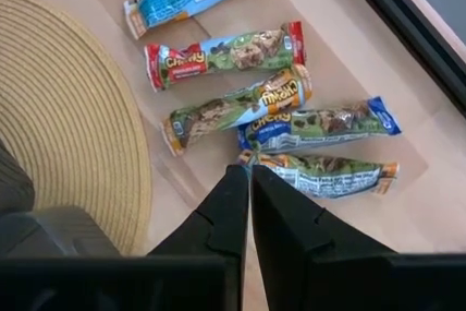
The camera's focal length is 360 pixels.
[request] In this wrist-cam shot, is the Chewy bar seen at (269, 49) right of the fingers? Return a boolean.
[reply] true
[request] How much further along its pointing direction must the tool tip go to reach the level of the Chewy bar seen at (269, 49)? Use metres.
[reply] approx. 0.203 m
